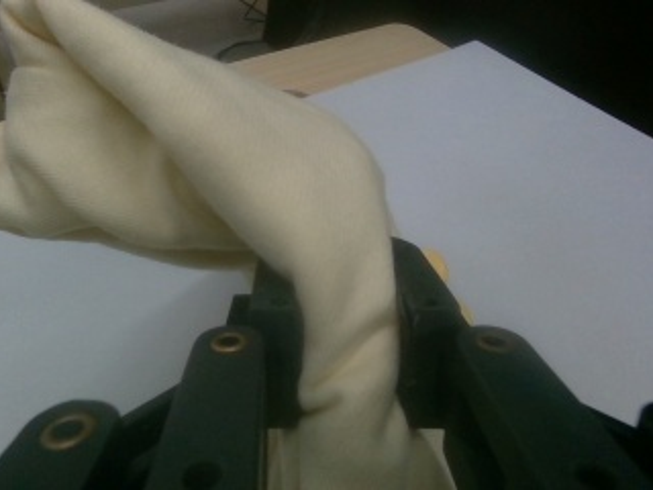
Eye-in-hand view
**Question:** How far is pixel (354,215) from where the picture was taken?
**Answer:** 9.1cm from the camera.

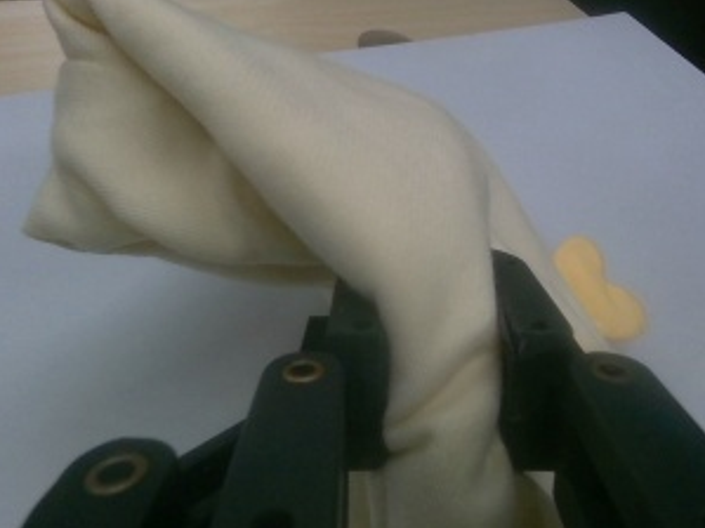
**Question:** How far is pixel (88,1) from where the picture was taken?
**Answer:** 8.9cm from the camera.

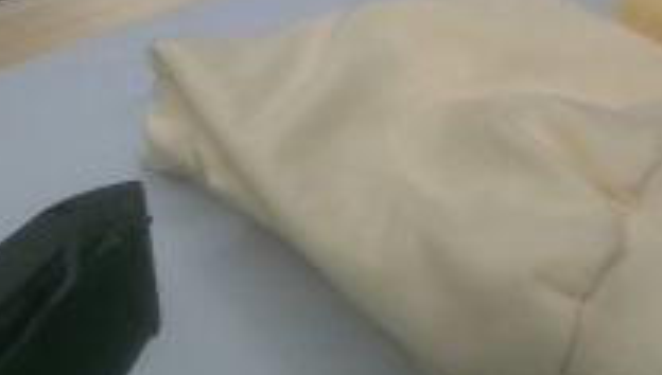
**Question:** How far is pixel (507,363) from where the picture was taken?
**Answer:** 15.4cm from the camera.

